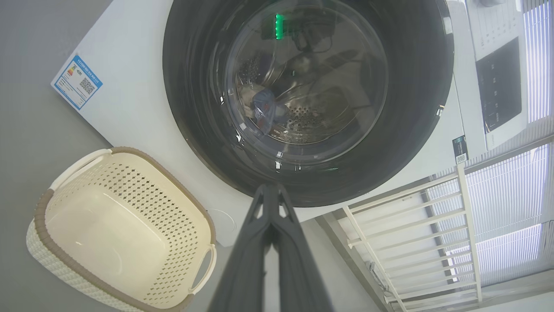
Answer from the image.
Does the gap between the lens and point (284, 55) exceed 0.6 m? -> No.
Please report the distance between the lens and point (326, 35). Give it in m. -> 0.355
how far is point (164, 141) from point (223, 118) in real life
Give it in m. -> 0.159
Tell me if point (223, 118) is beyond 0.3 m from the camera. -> Yes.
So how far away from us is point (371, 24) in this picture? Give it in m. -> 0.315
